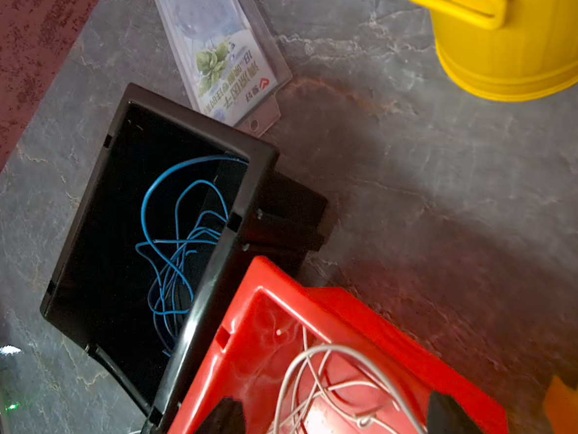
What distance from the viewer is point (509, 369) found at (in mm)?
144

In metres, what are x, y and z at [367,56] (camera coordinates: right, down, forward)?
(0.052, -0.097, 0.214)

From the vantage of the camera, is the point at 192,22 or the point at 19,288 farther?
the point at 19,288

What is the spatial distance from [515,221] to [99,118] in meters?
0.393

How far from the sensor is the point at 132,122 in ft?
0.687

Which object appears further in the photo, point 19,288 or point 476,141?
point 19,288

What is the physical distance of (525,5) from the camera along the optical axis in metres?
0.106

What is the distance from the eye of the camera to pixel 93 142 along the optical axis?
37.7cm

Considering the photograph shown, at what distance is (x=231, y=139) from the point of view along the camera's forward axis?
0.155m

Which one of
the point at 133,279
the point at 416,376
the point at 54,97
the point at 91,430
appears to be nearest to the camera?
the point at 416,376

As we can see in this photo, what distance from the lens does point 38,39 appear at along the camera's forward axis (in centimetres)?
48.3

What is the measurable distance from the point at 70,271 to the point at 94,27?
316 mm

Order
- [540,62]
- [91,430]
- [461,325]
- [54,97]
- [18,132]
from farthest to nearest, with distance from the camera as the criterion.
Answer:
[18,132]
[54,97]
[91,430]
[461,325]
[540,62]

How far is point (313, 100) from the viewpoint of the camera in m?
0.231

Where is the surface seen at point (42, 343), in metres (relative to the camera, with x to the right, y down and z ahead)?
(-0.248, 0.121, 0.369)

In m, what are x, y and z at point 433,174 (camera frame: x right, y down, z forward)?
(0.082, -0.022, 0.179)

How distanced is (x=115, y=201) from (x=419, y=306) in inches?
7.53

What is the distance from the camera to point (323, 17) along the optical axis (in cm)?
23.8

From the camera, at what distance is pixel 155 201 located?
0.240 m

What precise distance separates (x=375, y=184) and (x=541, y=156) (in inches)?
3.41

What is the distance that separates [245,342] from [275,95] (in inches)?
6.73

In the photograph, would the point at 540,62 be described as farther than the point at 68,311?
No
